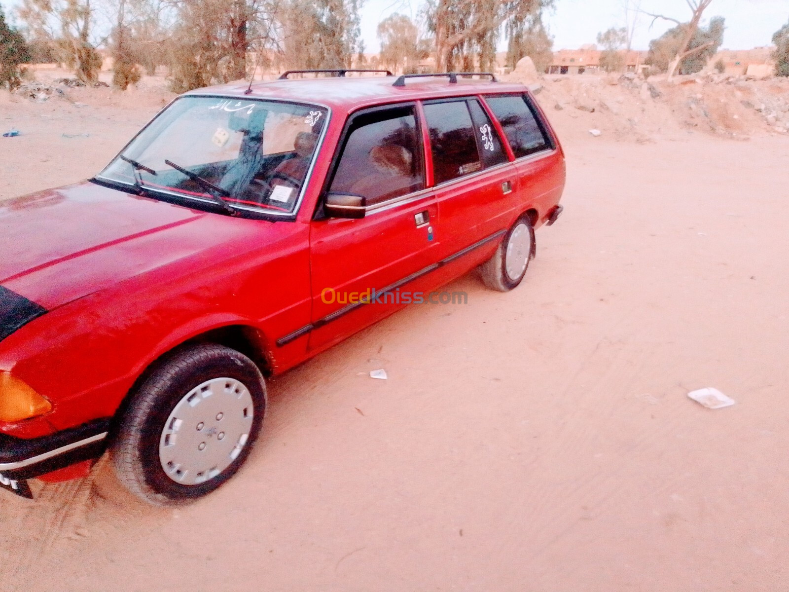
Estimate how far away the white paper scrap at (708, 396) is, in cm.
327.7
